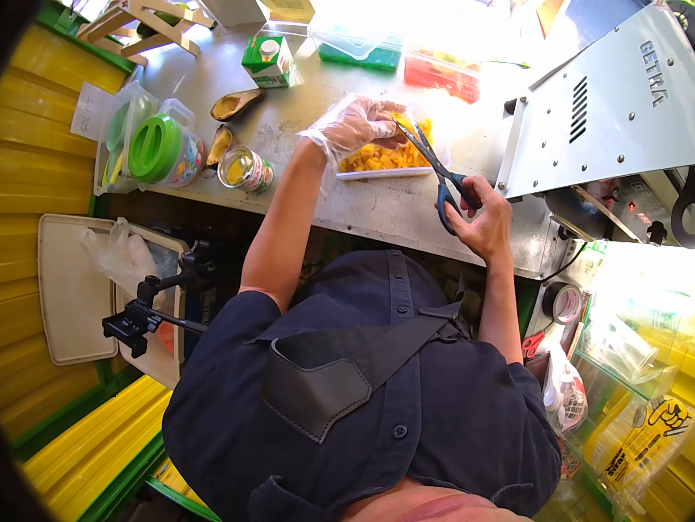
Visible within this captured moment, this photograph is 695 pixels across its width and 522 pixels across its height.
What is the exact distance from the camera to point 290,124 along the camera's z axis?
49.5 cm

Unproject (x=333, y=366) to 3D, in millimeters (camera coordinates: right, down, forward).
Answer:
(-12, 83, 200)

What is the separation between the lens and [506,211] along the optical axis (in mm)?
346

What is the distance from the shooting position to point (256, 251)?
1.200ft

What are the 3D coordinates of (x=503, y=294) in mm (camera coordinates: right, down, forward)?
(238, 53, 359)

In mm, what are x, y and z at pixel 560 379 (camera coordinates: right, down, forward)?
(487, 286, 433)

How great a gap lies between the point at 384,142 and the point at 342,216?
0.175 m

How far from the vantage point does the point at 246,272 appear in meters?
0.378

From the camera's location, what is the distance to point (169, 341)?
29.37 inches

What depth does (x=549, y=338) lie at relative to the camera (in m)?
0.506

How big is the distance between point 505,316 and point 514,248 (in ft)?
0.640

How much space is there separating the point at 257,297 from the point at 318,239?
3.419 feet

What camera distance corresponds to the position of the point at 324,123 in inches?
11.92

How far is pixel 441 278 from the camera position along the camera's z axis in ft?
4.036

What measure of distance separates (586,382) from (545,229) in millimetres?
503

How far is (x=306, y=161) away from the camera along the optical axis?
31.3cm

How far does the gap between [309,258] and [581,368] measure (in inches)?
50.21

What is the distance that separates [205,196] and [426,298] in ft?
1.587
